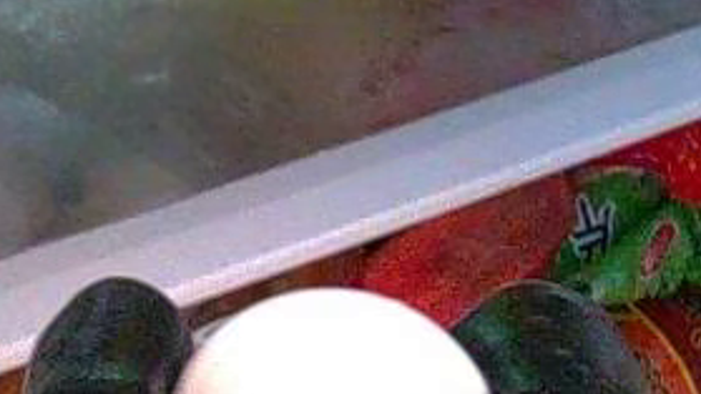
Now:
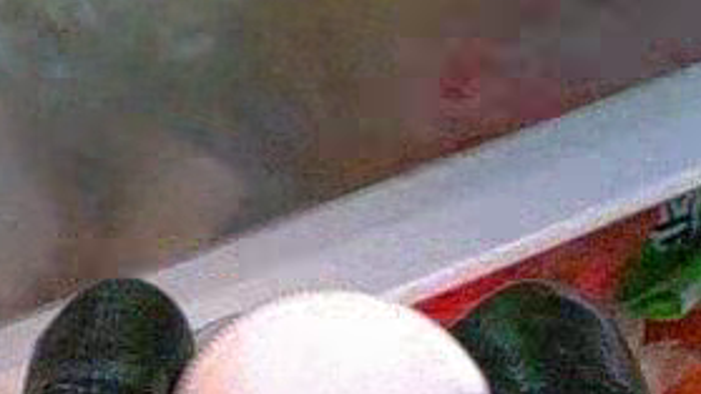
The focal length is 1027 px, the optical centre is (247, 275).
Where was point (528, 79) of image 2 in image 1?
[443, 79]
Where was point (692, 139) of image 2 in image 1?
[582, 120]
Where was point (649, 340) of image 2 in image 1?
hidden
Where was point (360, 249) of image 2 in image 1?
[286, 207]
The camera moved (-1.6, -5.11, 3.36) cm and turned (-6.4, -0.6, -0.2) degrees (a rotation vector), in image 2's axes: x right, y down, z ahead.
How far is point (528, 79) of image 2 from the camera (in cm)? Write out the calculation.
In image 1: (443, 79)
Lens distortion: small
Without the rotation = (443, 79) rotated by (6.4, 0.6, 0.2) degrees = (461, -43)
Disparity in y = -43 - 79 = -122 px
Pixels from centre = -43 - 275 = -318 px
Depth = (focal length * move down - pixels from centre * move ahead) / disparity = (1027 * (-5.11) - (-318) * 3.36) / (-122) = (-5247.97 - (-1068.48)) / (-122) = -4179.49 / (-122) = 34.3 cm
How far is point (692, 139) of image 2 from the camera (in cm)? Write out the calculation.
In image 1: (582, 120)
Lens distortion: small
Without the rotation = (582, 120) rotated by (6.4, 0.6, 0.2) degrees = (603, 1)
Disparity in y = 1 - 139 = -138 px
Pixels from centre = 1 - 275 = -274 px
Depth = (focal length * move down - pixels from centre * move ahead) / disparity = (1027 * (-5.11) - (-274) * 3.36) / (-138) = (-5247.97 - (-920.64)) / (-138) = -4327.33 / (-138) = 31.4 cm
